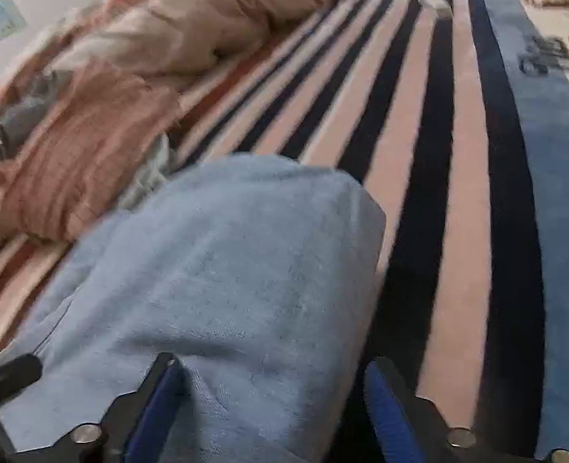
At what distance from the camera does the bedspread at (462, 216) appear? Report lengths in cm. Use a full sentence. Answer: The bedspread at (462, 216) has a depth from the camera of 21.5 cm.
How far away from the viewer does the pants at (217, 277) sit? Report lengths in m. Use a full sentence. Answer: From the viewpoint of this photo, the pants at (217, 277) is 0.139 m away.
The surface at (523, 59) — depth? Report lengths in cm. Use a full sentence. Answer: The z-distance from the camera to the surface at (523, 59) is 33.1 cm.
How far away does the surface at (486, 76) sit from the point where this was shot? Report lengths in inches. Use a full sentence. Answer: The surface at (486, 76) is at a depth of 13.0 in.
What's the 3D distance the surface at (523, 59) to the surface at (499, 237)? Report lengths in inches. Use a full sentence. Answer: The 3D distance between the surface at (523, 59) and the surface at (499, 237) comes to 11.2 in.
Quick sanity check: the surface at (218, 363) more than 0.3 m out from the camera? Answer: no
